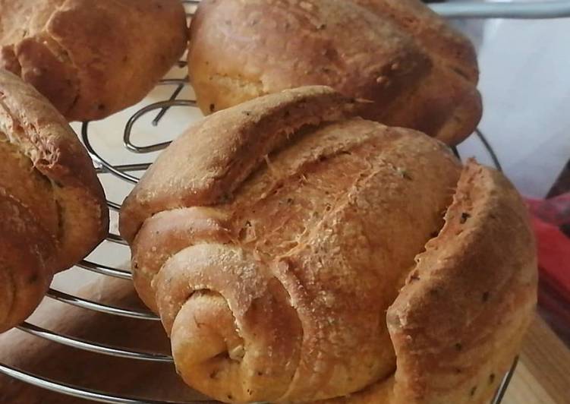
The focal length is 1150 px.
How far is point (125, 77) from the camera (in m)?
0.394
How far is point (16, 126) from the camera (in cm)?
31.7
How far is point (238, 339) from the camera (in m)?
0.295
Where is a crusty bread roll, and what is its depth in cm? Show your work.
Position in the image: (329, 257)
Edges: (123, 211), (533, 305)
Apparent size = √((533 − 123)² + (305 − 211)²) = 421 px
Real size ≈ 11.0 cm
Distance = focal length × real size / apparent size = 1150 × 11.0 / 421 = 30.0 cm
